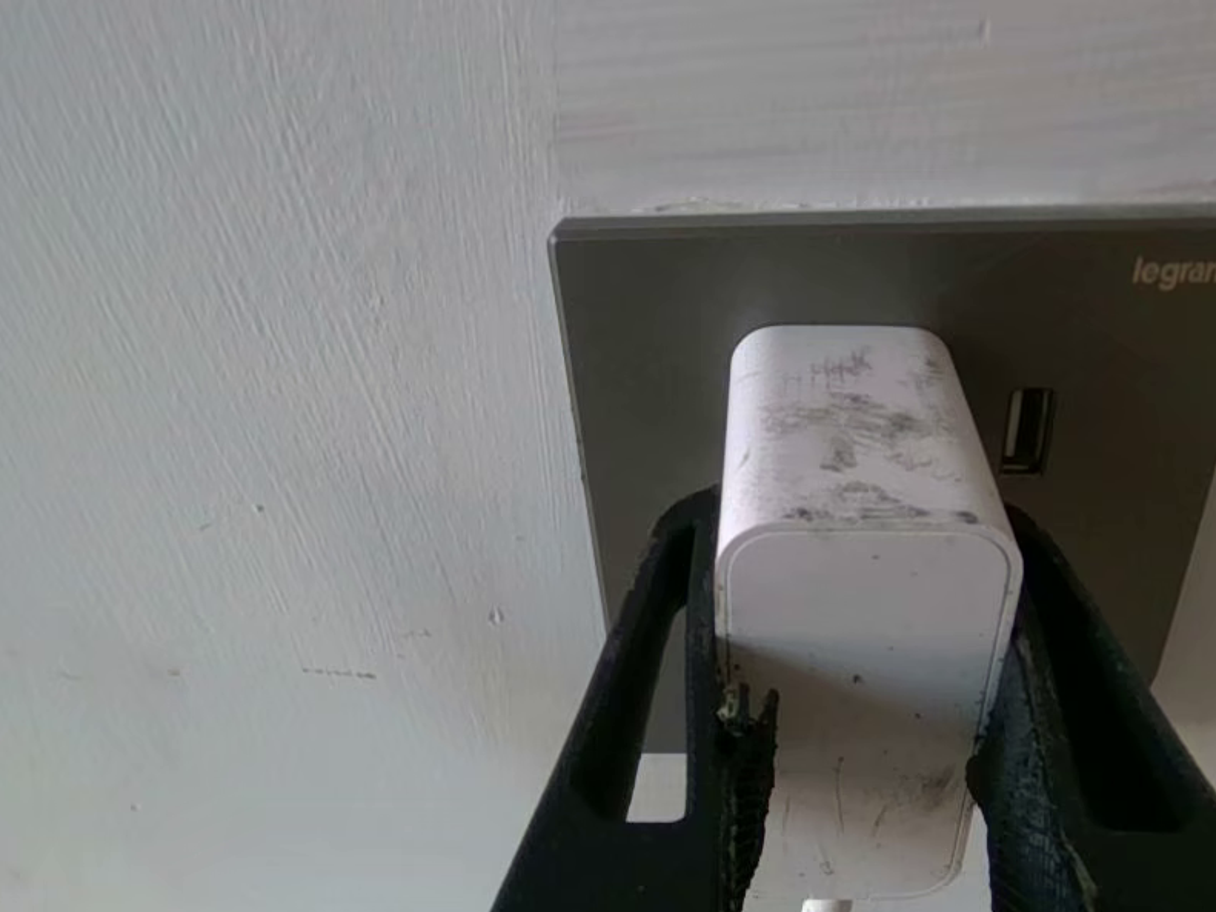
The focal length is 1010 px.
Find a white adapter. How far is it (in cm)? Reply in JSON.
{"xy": [870, 571], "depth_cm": 9.5}
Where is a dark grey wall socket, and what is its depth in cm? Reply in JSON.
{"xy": [1089, 305], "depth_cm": 12.4}
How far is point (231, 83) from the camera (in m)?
0.121
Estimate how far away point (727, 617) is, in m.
0.098
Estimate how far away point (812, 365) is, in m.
0.119
